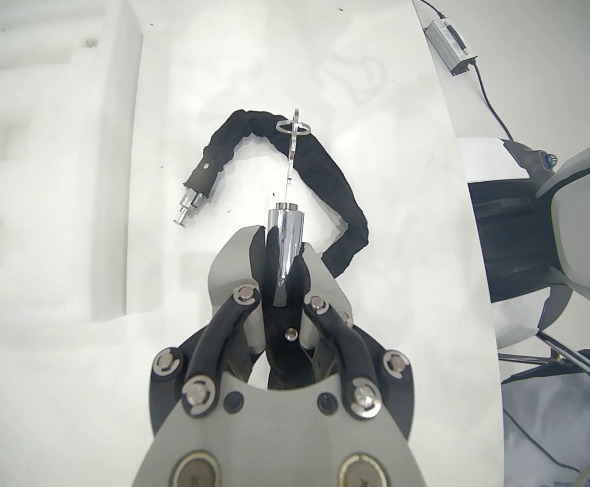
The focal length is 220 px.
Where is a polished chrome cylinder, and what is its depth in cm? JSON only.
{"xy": [286, 217], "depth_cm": 11.0}
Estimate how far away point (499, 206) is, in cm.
58.5
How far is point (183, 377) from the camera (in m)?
0.07
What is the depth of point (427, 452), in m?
0.21
